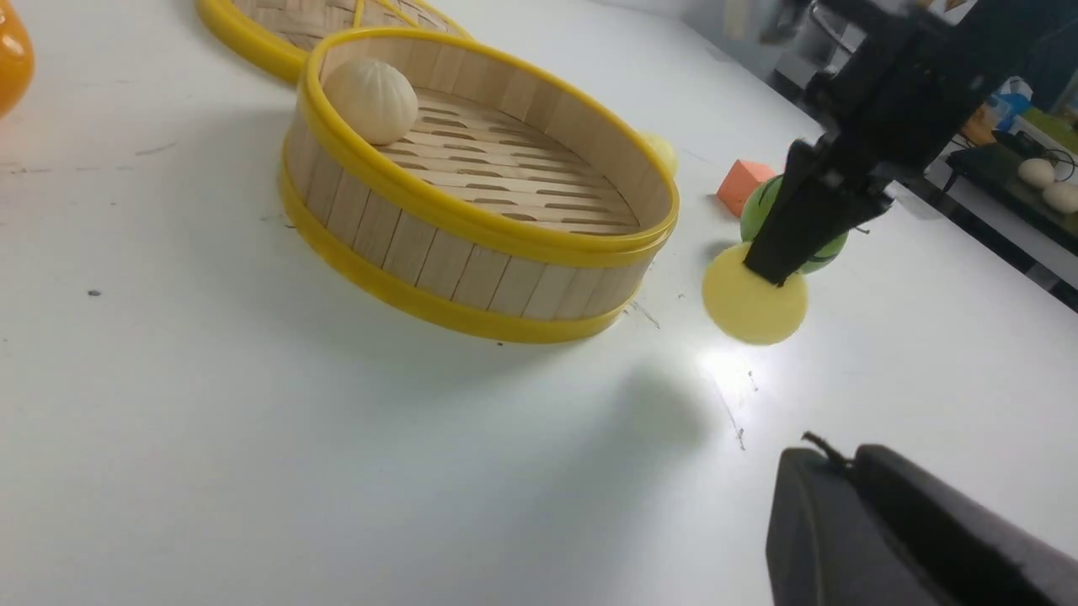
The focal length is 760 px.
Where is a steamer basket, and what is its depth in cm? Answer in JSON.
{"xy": [495, 220], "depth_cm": 34.8}
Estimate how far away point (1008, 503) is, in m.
0.47
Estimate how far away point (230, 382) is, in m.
0.30
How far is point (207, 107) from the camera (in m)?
0.44
